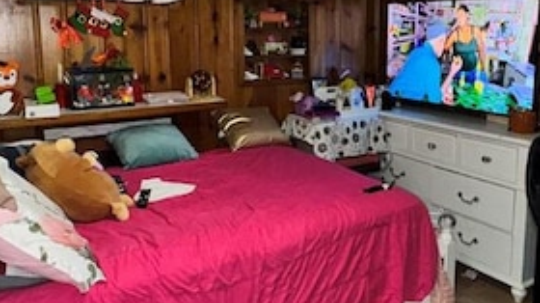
What's the straight distance from the teddy bear at (x=76, y=182) over to the pink blanket at (x=201, y=286) in m? Digits only.
0.65

Straight-line distance, the white pillow at (x=35, y=234) to the spot at pixel (x=344, y=259) in m? Digits only.
1.00

What's the range from the camera to the white pillow at (x=35, y=234) in m? Digits only.
1.68

